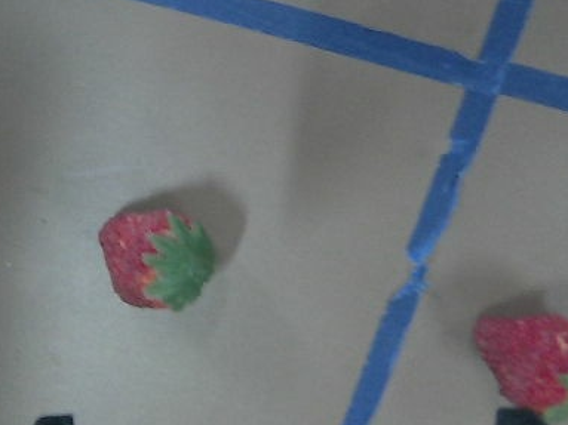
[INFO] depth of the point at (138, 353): 24 cm
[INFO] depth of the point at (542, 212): 22 cm
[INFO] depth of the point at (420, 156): 22 cm
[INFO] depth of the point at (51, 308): 23 cm
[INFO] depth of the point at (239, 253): 23 cm
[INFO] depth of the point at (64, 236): 23 cm
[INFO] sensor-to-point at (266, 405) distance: 24 cm
